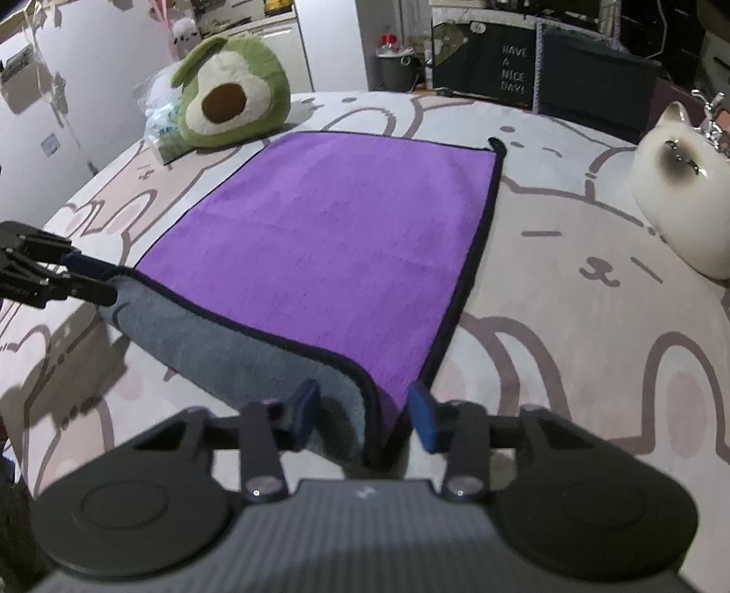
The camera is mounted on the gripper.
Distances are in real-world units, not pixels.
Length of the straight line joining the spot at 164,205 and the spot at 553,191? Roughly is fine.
About 0.44 m apart.
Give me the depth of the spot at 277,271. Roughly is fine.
The depth is 0.25 m.
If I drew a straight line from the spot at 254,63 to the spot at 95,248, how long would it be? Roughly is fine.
They're about 0.34 m apart.
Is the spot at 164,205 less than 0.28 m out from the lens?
No.
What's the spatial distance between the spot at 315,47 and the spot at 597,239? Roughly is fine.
My estimate is 2.28 m.
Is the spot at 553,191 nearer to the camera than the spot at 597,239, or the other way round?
I'd say the spot at 597,239.
